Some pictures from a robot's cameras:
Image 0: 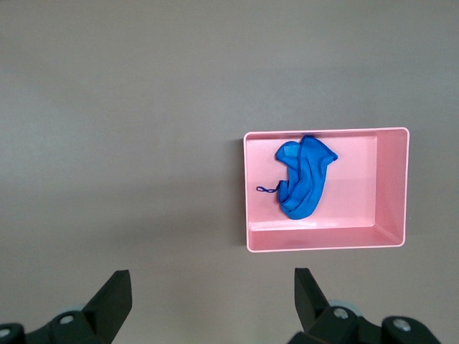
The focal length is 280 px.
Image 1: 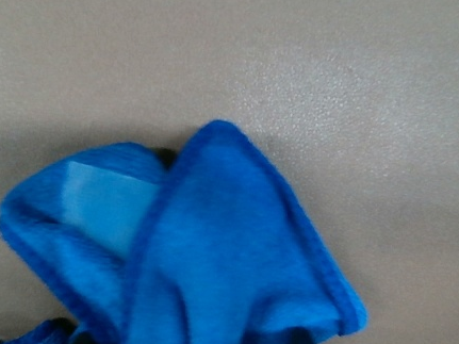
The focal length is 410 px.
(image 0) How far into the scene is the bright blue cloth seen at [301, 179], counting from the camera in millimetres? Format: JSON {"result_mm": 616}
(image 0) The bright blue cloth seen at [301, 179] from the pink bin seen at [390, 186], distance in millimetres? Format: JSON {"result_mm": 187}
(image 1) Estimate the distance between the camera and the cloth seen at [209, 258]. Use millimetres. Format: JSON {"result_mm": 123}
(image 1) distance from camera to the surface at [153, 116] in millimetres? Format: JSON {"result_mm": 145}
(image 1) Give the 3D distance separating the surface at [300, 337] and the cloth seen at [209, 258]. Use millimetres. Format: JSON {"result_mm": 47}
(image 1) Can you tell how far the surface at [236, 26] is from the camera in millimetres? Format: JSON {"result_mm": 144}
